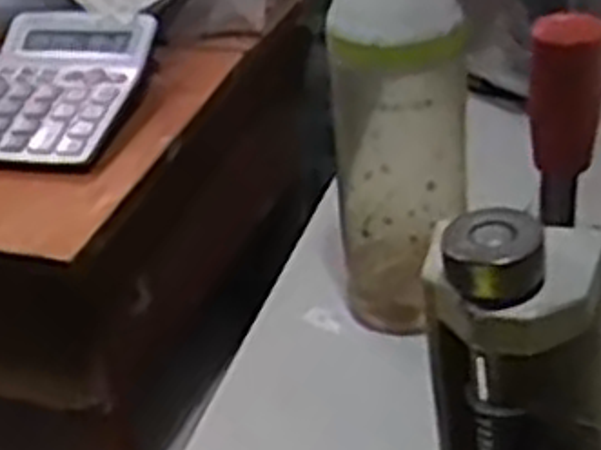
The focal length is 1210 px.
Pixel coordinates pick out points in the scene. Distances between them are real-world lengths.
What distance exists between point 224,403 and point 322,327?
0.359 feet

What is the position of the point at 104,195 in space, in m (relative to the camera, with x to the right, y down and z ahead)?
(-0.140, -0.021, 0.863)

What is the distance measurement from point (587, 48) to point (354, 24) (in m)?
0.344

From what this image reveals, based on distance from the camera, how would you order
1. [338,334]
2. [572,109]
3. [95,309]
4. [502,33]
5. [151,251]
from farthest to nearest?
1. [151,251]
2. [502,33]
3. [95,309]
4. [338,334]
5. [572,109]

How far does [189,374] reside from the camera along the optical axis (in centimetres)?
149.0

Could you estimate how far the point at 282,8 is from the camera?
1.201 m

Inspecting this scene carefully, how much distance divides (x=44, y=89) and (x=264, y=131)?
369 millimetres

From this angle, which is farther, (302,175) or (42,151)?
(302,175)

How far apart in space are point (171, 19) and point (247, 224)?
0.368 metres

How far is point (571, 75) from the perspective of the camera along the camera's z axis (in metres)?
0.294

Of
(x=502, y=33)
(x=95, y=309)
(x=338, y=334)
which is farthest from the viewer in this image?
(x=502, y=33)

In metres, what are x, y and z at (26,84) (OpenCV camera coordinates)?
(-0.222, -0.114, 0.981)

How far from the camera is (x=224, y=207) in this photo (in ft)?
4.468

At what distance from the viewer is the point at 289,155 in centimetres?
130.4

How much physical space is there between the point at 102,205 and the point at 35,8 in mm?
278

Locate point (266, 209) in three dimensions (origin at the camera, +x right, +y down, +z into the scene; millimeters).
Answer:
(-39, -17, 1353)

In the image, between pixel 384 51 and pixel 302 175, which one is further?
pixel 302 175

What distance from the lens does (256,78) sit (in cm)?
127.2

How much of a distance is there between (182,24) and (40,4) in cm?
12.4

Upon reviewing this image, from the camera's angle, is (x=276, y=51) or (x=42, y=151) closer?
(x=42, y=151)

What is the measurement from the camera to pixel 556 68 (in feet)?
0.964

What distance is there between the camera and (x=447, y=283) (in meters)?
0.278

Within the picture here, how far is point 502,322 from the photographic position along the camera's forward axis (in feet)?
0.897
